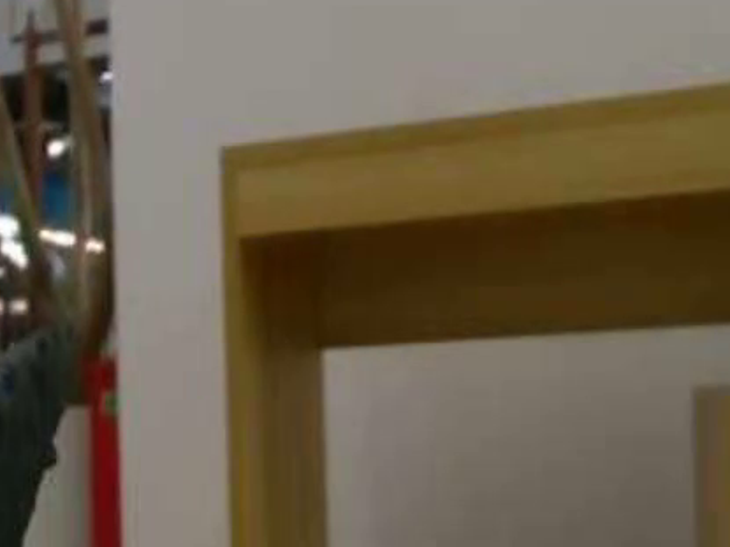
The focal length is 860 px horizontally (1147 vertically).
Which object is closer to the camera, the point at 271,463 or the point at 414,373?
the point at 271,463

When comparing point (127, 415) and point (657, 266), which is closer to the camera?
point (657, 266)

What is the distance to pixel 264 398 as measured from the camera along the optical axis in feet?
4.05

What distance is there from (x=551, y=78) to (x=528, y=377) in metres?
0.44

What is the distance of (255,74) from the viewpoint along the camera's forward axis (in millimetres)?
1837

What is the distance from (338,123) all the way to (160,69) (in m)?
0.42

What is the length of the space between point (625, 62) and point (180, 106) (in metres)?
0.93

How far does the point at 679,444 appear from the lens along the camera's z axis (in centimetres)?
159.5

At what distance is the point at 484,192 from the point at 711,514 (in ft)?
1.50

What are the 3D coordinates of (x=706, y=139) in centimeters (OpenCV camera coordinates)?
(41.6, -12.1, 105.2)

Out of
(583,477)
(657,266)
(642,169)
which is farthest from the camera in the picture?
(583,477)

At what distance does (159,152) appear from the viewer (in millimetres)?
1883

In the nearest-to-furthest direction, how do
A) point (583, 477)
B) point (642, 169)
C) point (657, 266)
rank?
point (642, 169) → point (657, 266) → point (583, 477)

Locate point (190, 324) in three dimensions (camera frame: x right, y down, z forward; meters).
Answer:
(-0.379, 0.085, 1.841)

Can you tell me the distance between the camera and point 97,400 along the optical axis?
205.2cm

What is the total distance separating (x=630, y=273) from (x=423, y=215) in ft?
1.32

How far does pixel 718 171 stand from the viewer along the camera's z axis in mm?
1045

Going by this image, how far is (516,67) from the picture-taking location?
5.603 ft

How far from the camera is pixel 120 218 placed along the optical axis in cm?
189.1

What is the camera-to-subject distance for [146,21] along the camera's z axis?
1904 millimetres

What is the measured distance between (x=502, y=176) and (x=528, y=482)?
69.8 cm

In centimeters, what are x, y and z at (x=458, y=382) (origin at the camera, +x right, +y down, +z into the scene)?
(18.8, 16.8, 171.8)

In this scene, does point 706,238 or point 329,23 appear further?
point 329,23
